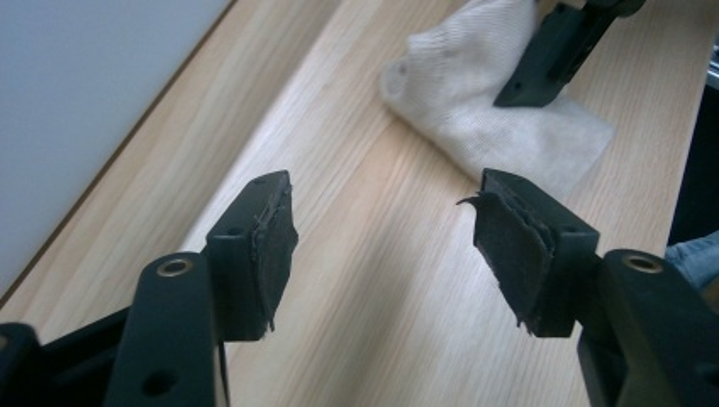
Say the depth of the sock near (482, 94). (in millimetres) Format: JSON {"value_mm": 140}
Not the pixel distance, the real one: how far is the sock near (482, 94) from point (375, 78)? (in millimetres) Format: JSON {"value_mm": 51}
how far point (477, 183) from point (380, 243)
(in millimetres) Format: JSON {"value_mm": 49}
How far would I have to move to get from point (306, 389) to point (246, 21) in a straight line? (in millimetres) Format: JSON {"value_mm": 163}
am i right that point (380, 243) is further from camera than point (375, 78)
Format: JSON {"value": false}
